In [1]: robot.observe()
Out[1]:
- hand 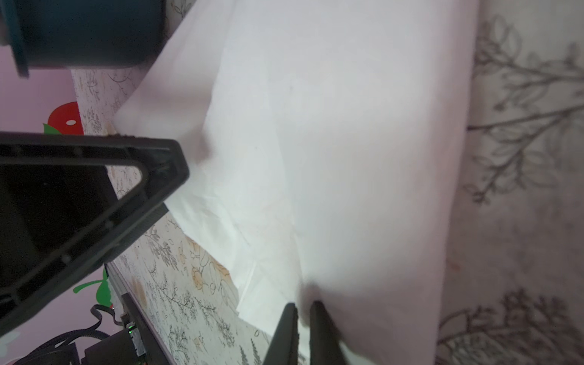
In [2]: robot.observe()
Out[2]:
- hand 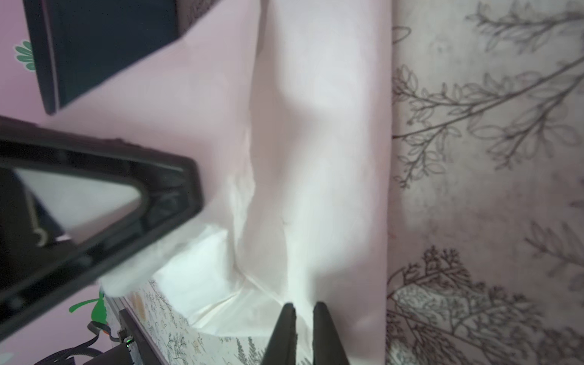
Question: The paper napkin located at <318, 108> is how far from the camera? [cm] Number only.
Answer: 8.8

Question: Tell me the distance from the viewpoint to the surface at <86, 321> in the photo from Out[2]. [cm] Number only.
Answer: 61.3

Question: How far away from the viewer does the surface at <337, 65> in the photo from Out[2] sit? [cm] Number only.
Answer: 8.3

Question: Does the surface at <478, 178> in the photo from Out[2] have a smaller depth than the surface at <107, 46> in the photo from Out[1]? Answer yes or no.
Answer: Yes.

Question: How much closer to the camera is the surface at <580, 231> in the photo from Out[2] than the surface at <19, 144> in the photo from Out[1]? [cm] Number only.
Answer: 3.9

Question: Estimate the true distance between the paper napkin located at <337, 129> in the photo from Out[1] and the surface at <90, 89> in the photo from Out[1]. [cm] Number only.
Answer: 44.1

